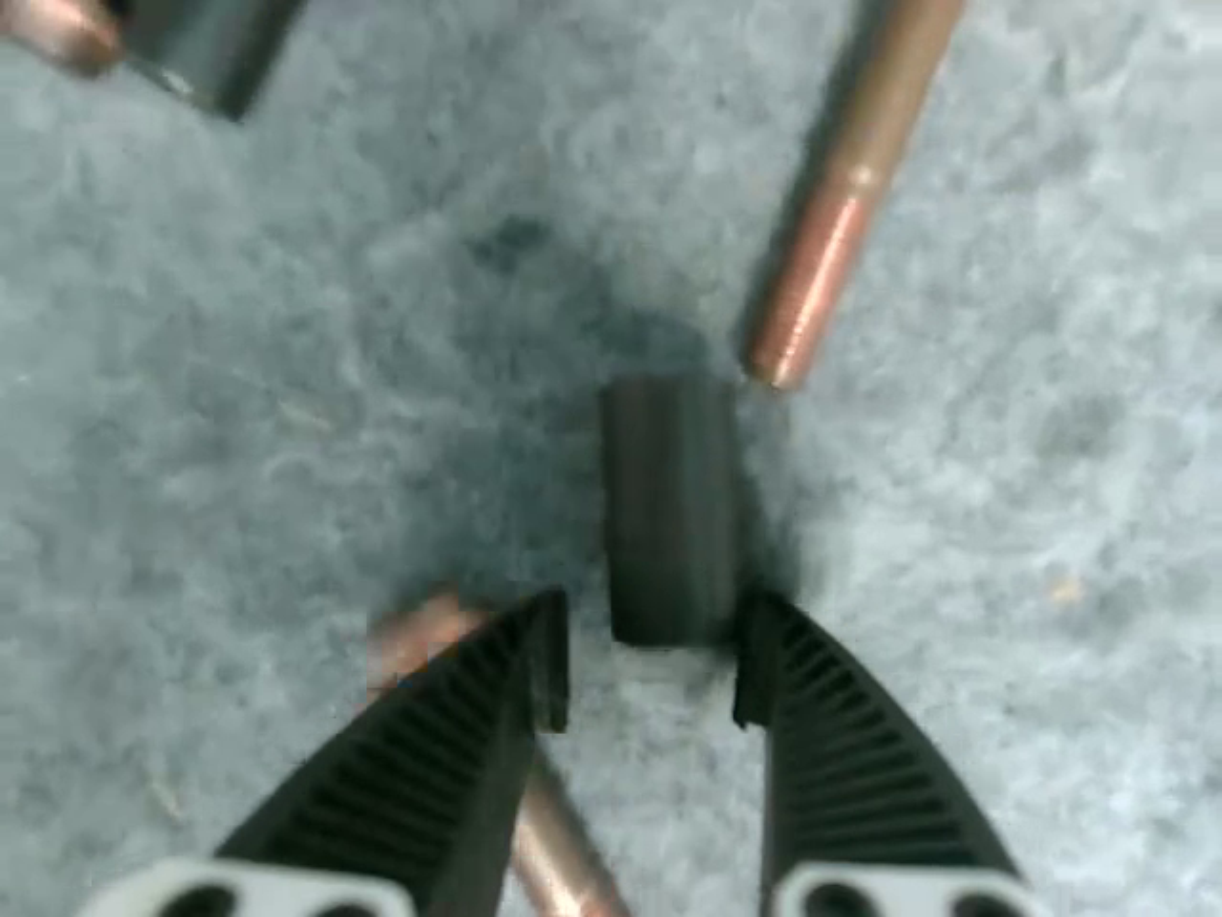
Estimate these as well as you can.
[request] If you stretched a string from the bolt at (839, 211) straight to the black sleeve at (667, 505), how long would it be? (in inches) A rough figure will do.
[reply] It comes to 2 in.
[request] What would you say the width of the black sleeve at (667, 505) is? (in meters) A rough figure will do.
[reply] It measures about 0.02 m.
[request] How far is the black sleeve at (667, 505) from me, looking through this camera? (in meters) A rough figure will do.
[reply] Roughly 0.11 m from the viewpoint.
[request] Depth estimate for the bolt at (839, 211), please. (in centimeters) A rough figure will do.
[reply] Somewhere near 12 cm.
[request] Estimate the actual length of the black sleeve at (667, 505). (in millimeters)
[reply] close to 37 mm
